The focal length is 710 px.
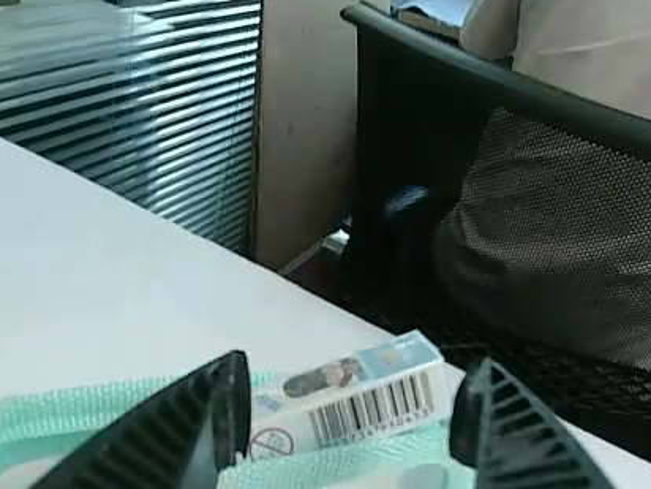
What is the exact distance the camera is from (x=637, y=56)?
73.1cm

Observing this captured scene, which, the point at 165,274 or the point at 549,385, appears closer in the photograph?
the point at 165,274

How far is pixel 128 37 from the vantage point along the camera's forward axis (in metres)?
1.03

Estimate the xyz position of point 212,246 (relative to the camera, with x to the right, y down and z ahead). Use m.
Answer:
(-0.097, 0.001, 0.606)

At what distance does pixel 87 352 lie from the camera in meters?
0.47

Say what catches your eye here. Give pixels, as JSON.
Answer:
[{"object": "white box", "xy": [356, 396]}, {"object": "mesh-backed chair", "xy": [593, 192]}]

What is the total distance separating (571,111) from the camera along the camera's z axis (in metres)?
0.60

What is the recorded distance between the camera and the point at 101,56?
992 mm

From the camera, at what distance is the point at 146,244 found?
589mm

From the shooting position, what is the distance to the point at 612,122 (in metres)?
0.59

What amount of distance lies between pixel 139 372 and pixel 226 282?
12.4 cm

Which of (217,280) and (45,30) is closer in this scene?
(217,280)

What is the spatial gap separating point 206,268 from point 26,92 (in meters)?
0.48

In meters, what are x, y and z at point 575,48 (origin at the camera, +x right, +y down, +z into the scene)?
(0.259, -0.203, 0.758)

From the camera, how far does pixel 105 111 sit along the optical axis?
1.04 metres

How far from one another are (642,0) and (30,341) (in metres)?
0.64

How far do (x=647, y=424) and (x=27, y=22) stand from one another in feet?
2.75

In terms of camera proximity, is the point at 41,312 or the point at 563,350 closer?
the point at 41,312
